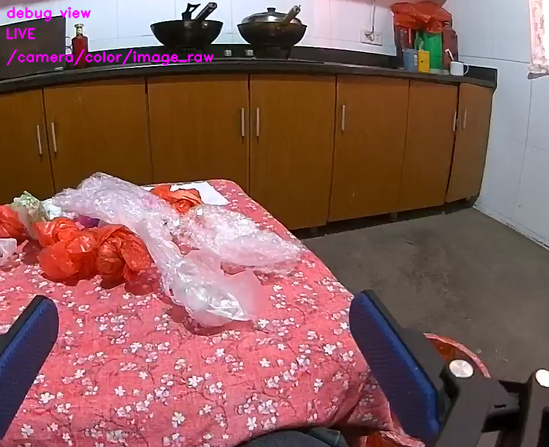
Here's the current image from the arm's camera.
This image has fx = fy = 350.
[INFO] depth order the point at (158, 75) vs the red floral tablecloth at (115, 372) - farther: The point at (158, 75)
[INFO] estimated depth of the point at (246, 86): 122.3 centimeters
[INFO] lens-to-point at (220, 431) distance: 25.3 centimeters
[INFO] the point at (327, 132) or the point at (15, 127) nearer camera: The point at (15, 127)
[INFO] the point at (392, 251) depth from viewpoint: 151.4 centimeters
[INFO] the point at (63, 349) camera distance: 27.9 centimeters
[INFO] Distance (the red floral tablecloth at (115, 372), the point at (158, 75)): 107.8 centimeters
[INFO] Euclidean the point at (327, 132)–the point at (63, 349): 131.5 centimeters
